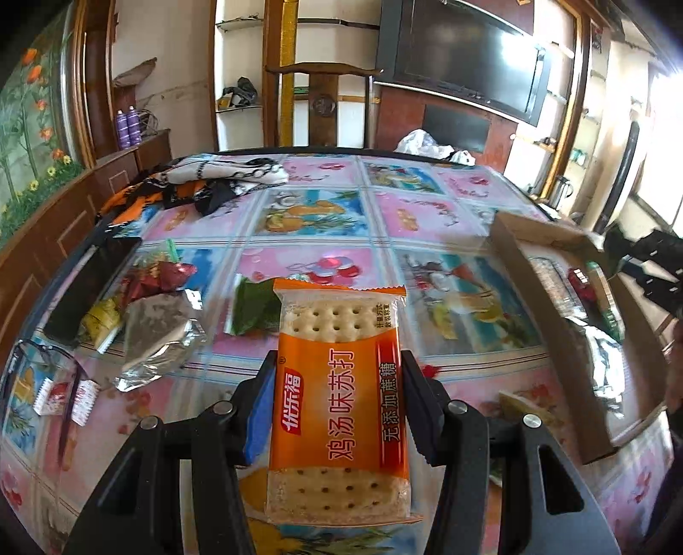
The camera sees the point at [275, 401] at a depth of 4 inches.
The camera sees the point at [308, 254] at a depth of 10 inches.
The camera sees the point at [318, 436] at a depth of 4 inches.
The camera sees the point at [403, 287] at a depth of 5 inches.
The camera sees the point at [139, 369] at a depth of 5 inches.
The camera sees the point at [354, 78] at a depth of 45 inches.
